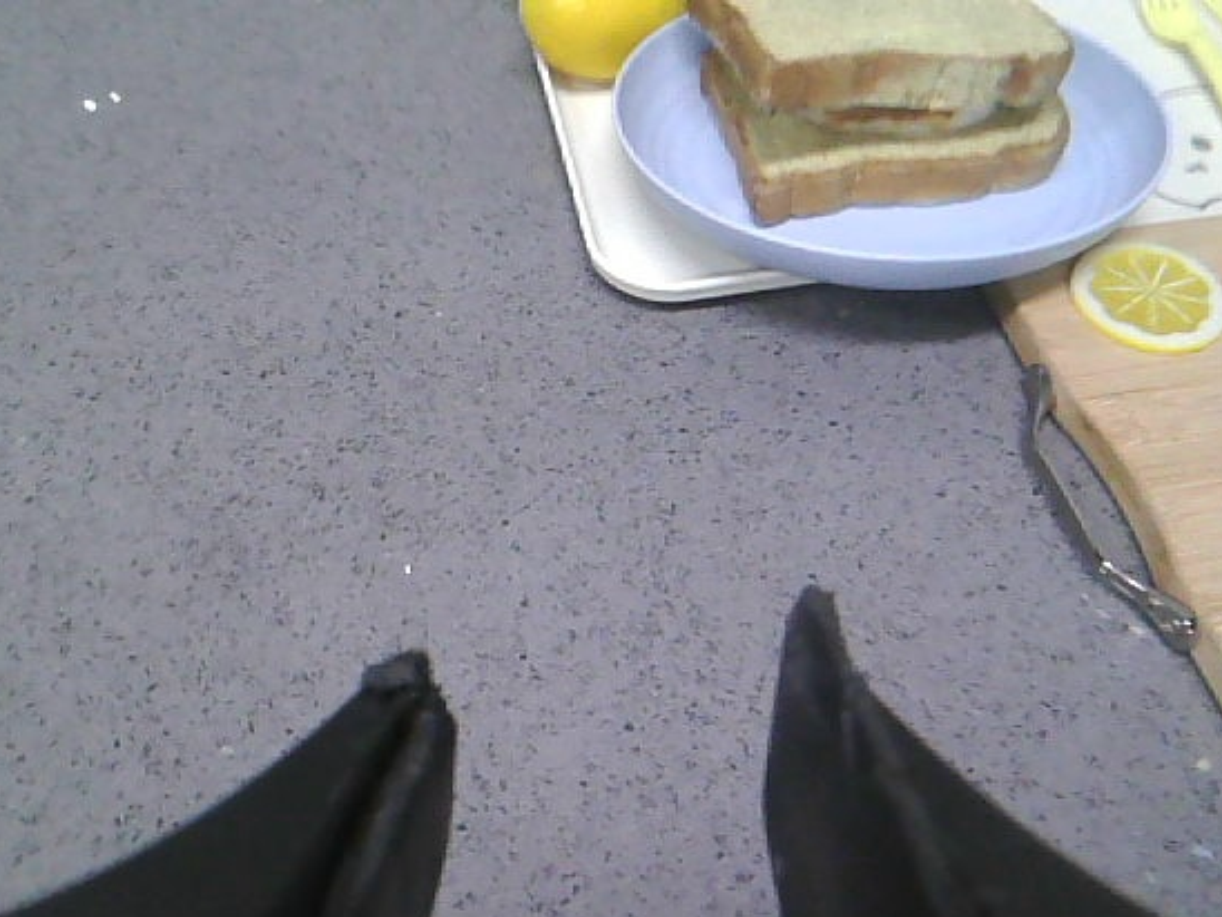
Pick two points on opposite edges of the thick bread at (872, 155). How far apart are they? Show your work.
Physical size ≈ 12.8 cm
Edges: (726, 135), (1040, 178)
Apparent size = √((1040 - 726)² + (178 - 135)²) = 317 px
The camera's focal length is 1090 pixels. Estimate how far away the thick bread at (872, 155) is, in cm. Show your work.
Distance = focal length × physical size / apparent size = 1090 × 12.8 / 317 = 44.0 cm
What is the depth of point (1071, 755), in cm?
32.0
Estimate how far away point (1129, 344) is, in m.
0.400
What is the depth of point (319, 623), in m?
0.345
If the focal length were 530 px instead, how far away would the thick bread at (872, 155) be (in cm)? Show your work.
Distance = focal length × physical size / apparent size = 530 × 12.8 / 317 = 21.4 cm
